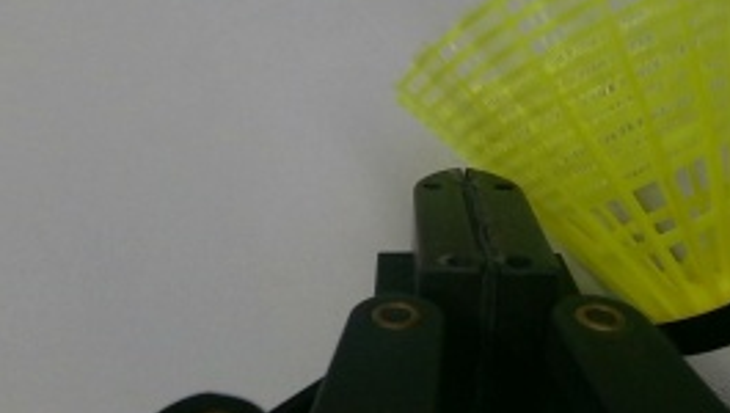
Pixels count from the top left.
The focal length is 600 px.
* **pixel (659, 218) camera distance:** 8.7 centimetres
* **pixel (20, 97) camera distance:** 15.7 centimetres
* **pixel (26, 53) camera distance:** 16.1 centimetres
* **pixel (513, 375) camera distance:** 7.3 centimetres
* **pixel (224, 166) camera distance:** 14.1 centimetres
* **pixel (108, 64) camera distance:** 15.6 centimetres
